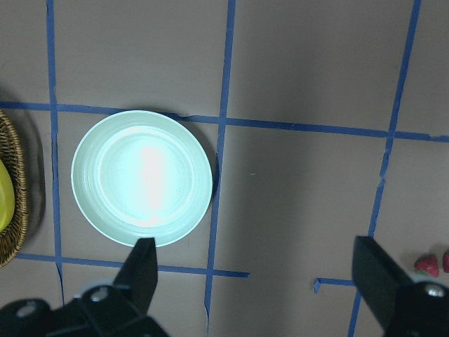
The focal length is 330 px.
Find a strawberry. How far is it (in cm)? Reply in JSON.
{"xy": [426, 265], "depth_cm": 49.1}
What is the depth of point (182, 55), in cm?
44.0
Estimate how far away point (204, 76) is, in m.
0.446
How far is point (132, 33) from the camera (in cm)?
43.5
